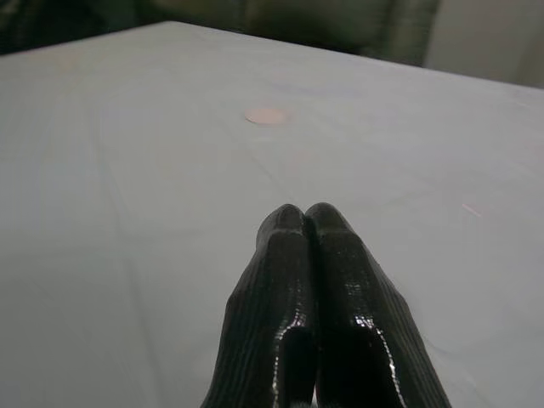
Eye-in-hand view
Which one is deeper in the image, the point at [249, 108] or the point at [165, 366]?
The point at [249, 108].

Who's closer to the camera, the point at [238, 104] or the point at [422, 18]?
The point at [238, 104].

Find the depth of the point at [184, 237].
Around 8.2 inches.

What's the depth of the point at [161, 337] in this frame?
Around 6.1 inches.

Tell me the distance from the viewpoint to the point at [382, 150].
Around 12.9 inches.

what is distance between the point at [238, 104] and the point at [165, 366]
Around 12.0 inches.

